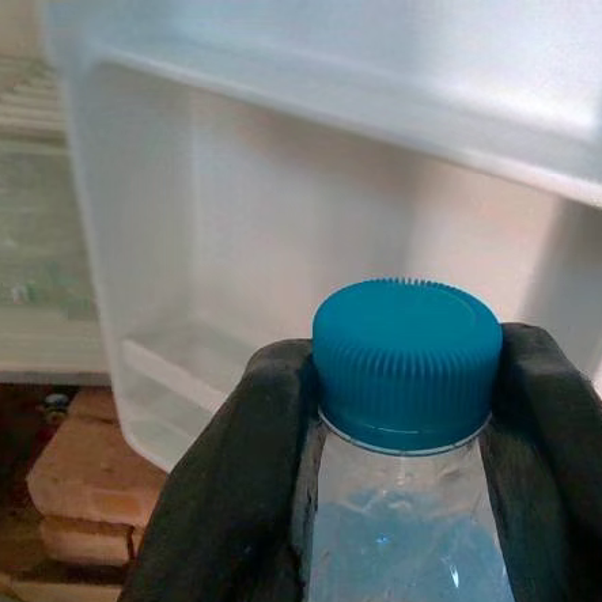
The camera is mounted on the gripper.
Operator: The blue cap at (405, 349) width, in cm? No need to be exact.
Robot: 3 centimeters
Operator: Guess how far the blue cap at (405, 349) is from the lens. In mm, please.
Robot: 77 millimeters
